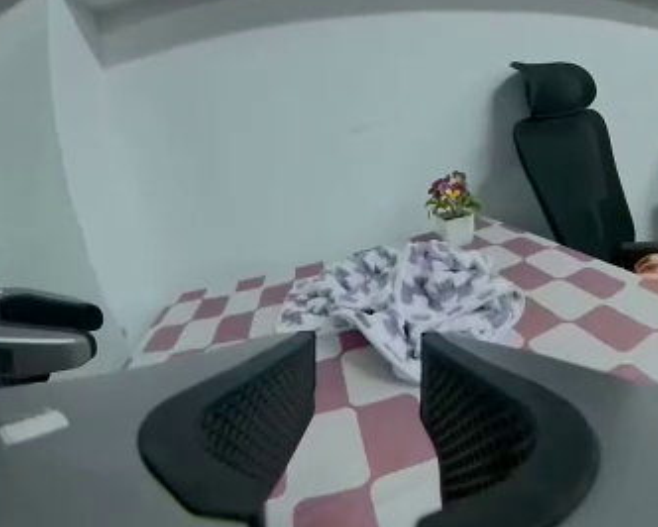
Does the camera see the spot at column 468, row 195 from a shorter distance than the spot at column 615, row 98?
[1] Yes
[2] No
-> [1]
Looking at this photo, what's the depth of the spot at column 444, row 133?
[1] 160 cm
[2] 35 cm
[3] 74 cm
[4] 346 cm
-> [3]
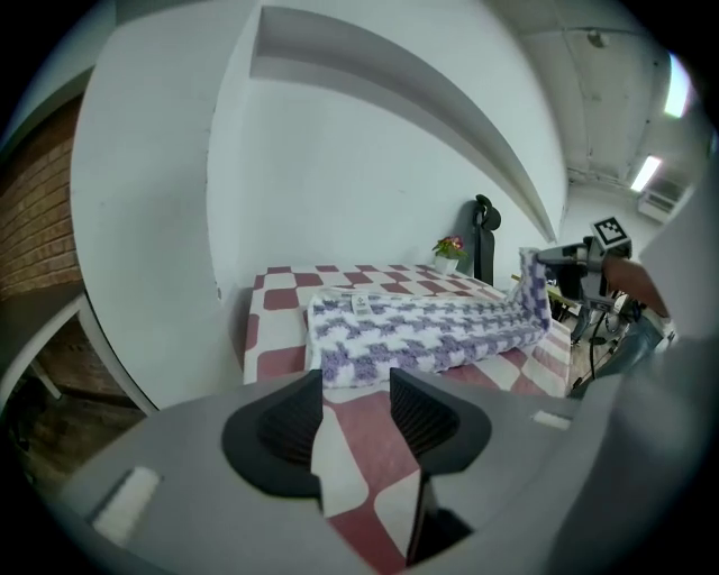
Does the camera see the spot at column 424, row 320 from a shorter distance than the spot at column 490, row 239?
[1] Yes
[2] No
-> [1]
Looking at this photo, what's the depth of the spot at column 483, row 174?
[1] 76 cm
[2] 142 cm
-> [1]
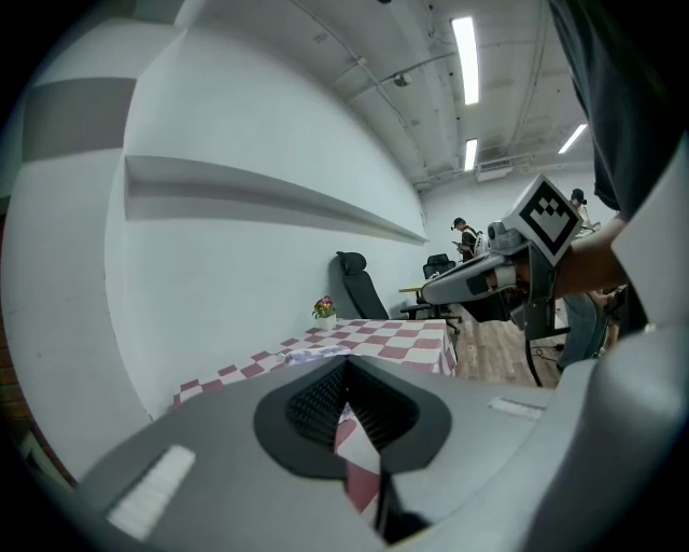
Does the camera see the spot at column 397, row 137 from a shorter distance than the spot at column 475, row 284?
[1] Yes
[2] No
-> [2]
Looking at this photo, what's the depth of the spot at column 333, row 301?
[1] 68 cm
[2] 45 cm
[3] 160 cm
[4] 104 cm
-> [4]
